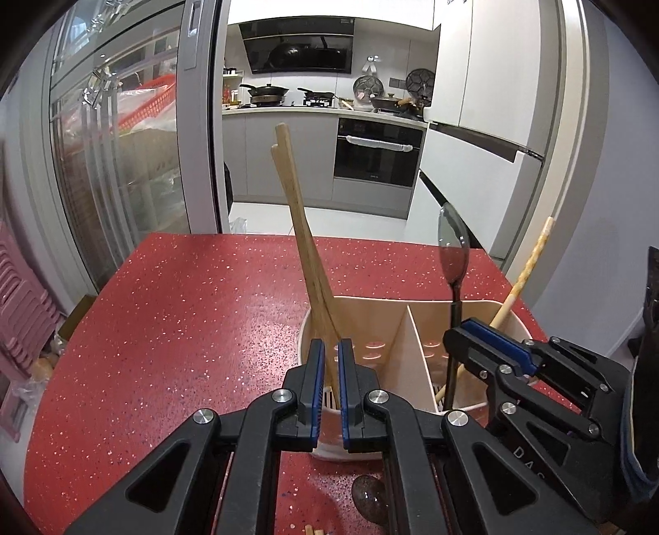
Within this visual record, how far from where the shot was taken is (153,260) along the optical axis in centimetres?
38.6

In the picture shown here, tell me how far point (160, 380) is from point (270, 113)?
5.992 ft

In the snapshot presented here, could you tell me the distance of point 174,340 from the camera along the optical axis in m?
0.265

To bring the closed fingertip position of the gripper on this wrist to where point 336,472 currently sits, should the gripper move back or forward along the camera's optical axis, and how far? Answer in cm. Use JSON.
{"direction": "forward", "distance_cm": 4.5}

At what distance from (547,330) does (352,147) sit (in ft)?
5.300

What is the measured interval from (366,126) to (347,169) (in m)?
0.350

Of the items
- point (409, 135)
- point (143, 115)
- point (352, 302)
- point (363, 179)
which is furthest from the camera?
point (363, 179)

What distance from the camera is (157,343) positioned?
0.256 meters

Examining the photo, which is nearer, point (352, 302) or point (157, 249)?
point (352, 302)

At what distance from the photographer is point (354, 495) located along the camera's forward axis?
6.20 inches

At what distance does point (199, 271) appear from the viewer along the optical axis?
37.3cm

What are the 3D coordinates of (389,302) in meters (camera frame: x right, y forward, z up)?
(0.037, 0.163, -0.014)

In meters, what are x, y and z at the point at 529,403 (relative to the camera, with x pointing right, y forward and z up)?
(0.088, 0.078, -0.054)

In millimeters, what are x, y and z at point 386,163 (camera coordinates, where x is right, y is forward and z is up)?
(387, 1652, 840)

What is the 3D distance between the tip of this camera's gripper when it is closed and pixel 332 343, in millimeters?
27

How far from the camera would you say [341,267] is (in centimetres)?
41.3

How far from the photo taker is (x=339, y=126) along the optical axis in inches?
59.58

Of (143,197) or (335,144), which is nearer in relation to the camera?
(143,197)

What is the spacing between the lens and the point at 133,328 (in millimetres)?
266

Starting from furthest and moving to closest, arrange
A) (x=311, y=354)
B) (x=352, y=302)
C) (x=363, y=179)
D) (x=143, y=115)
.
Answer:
(x=363, y=179)
(x=143, y=115)
(x=352, y=302)
(x=311, y=354)

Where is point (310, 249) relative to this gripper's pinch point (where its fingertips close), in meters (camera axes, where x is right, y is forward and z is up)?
(-0.011, 0.005, 0.052)

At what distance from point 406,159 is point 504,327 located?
175.9 centimetres

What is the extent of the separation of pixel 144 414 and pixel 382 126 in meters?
1.854

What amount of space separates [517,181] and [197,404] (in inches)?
26.44

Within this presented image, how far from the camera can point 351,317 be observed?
16.7cm

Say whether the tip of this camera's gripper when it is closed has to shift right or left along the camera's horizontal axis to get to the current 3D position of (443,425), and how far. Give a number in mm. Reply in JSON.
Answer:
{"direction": "right", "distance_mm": 35}

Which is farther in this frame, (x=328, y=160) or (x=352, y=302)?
(x=328, y=160)
